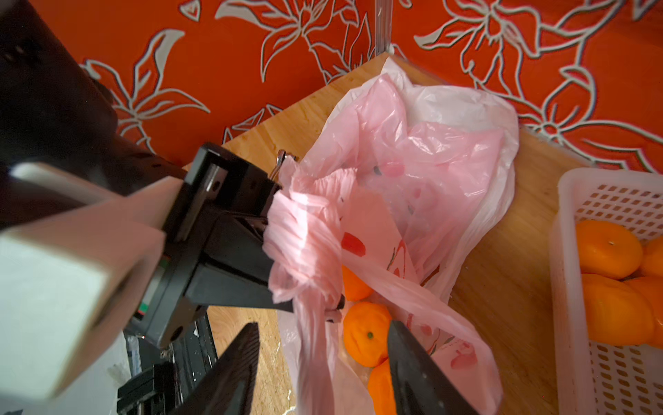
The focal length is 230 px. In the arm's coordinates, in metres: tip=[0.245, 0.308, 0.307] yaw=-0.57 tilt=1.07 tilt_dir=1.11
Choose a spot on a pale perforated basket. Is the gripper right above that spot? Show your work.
Pale perforated basket: pixel (574, 187)
Where the gripper would land: (362, 361)
Gap right in the picture ≈ 0.304 m
Gap up in the picture ≈ 0.184 m
Picture right, in the arm's axes = (cos(yaw), sin(yaw)) = (cos(-0.57), sin(-0.57)) = (0.842, -0.540)
Picture up, in the arm's axes = (-sin(yaw), cos(yaw)) = (0.540, 0.842)
Move = gap right × picture right + gap up × picture up = 0.304 × (0.842, -0.540) + 0.184 × (0.540, 0.842) = (0.355, -0.009) m
Goal = tip + move = (0.245, 0.308) + (0.355, -0.009) = (0.600, 0.299) m
Distance to move = √(0.355² + (-0.009)²) = 0.355 m
Lined up (within 0.02 m)? 0.355 ≥ 0.02, so no
